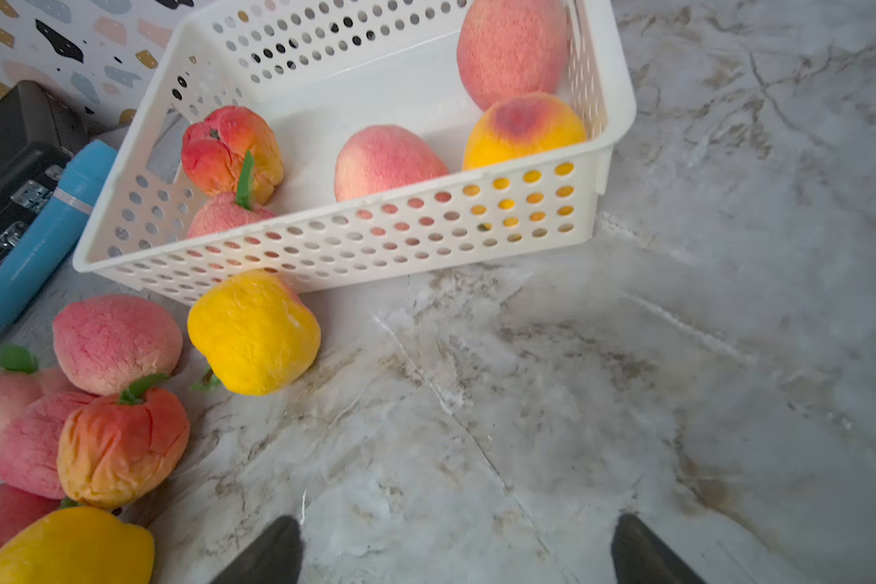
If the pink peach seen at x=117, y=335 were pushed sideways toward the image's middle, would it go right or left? right
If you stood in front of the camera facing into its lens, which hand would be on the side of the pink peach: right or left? right
